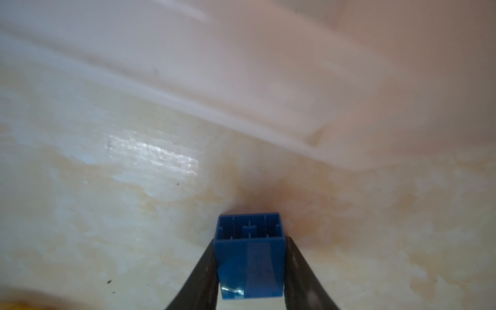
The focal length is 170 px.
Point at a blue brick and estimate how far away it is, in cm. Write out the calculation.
Position in the image: (250, 239)
Opposite edges: (215, 257), (285, 254)
Apparent size = √((285 − 215)² + (257 − 254)²) = 70 px
Physical size ≈ 3.2 cm
Distance = focal length × physical size / apparent size = 170 × 3.2 / 70 = 7.8 cm
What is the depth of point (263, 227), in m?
0.087
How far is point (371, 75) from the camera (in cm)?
6.7
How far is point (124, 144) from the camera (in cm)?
7.5
